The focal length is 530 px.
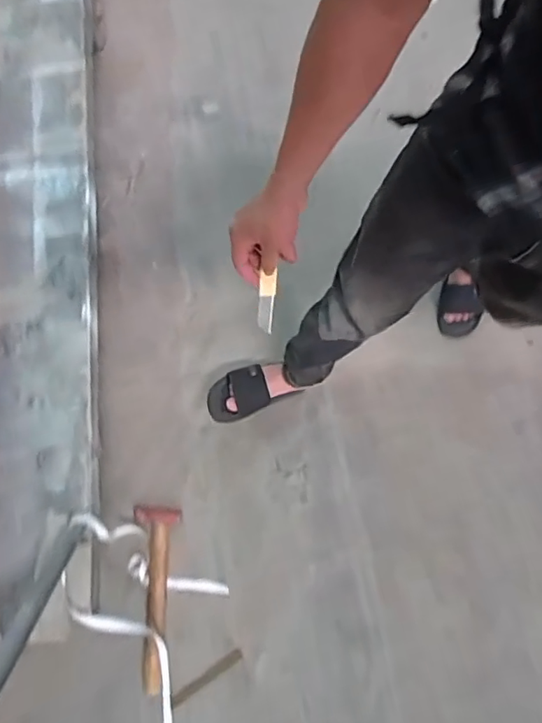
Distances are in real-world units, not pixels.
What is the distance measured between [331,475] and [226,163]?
86.4 cm

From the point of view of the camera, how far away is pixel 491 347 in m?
1.29

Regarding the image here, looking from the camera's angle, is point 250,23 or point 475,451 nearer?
point 475,451

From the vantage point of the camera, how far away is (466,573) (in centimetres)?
130.8

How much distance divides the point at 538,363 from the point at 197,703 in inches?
42.07

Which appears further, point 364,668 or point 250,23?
point 250,23

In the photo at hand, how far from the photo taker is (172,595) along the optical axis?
1321mm

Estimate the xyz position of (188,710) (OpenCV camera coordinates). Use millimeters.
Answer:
(-172, 709, 1308)

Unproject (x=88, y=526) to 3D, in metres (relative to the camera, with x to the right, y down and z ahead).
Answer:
(-0.341, 0.288, 1.091)

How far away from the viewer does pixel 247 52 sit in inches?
61.13

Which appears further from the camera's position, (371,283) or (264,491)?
(264,491)

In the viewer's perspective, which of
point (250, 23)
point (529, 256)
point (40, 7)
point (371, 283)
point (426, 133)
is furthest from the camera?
point (250, 23)

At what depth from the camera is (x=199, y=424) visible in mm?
1322

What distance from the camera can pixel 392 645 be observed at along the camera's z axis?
1.30 metres

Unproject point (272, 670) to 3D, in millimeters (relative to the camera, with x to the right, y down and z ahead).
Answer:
(7, 640, 1317)

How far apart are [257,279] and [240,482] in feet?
2.56

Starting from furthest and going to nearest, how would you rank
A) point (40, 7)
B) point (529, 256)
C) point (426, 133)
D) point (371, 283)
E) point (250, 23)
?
1. point (250, 23)
2. point (40, 7)
3. point (371, 283)
4. point (529, 256)
5. point (426, 133)

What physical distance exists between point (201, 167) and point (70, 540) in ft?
3.10

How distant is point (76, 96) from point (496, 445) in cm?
126.5

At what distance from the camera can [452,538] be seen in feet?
4.33

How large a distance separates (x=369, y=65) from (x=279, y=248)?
23.8 cm

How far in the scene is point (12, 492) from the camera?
41.73 inches

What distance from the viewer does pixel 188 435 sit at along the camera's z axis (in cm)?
131.7
